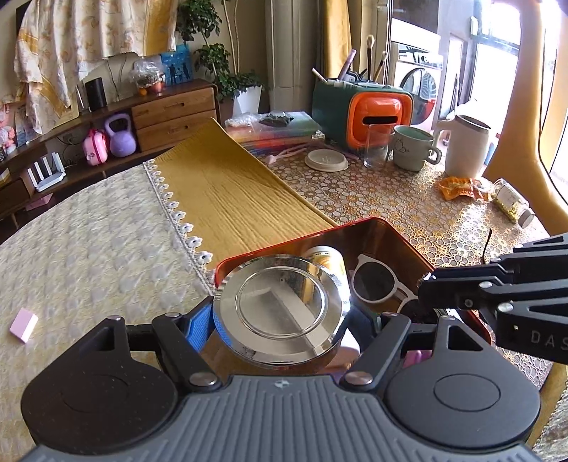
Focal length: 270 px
Judge whether the spot at [111, 150] lies more than 300 cm away from the camera. no
Judge whether the spot at [455, 229] lies more than 50 cm away from the camera. no
Judge whether the spot at [56, 280] lies more than 10 cm away from the camera. yes
Judge whether the spot at [192, 51] lies more than 200 cm away from the camera. no
Judge whether the spot at [137, 223] lies more than 20 cm away from the camera. yes
